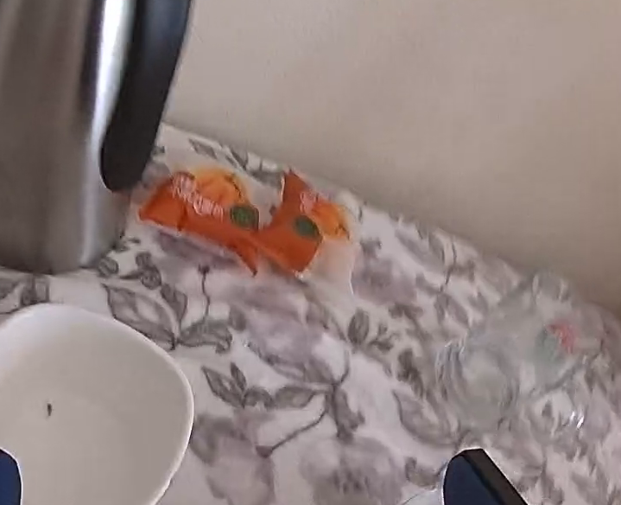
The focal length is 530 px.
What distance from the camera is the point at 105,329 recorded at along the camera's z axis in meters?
0.250

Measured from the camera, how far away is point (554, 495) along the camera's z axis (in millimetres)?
380

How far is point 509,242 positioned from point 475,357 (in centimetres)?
25.6

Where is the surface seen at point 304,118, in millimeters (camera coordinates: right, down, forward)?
(-4, -131, 505)

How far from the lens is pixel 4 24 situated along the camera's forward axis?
212 mm

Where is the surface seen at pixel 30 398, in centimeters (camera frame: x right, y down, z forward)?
(-15.5, 8.0, 25.8)

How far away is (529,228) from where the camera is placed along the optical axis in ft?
1.926

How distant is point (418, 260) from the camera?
498 mm

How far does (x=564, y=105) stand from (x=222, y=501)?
18.59 inches

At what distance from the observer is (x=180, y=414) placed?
0.236 meters

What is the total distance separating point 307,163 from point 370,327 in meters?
0.208

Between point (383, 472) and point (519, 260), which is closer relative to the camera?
point (383, 472)

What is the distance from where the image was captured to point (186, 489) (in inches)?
10.55

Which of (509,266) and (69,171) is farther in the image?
(509,266)

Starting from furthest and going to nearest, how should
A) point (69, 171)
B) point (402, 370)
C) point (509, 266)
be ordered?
point (509, 266), point (402, 370), point (69, 171)

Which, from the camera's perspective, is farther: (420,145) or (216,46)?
(420,145)

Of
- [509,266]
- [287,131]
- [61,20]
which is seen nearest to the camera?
[61,20]

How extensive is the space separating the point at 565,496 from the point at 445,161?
0.342m

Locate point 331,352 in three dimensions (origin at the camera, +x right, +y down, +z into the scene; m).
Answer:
(0.015, 0.068, 0.361)

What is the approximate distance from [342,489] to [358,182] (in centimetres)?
33.0

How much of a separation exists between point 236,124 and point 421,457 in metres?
0.346

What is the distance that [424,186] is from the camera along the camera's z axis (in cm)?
55.8

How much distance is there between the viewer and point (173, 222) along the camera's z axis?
14.22 inches
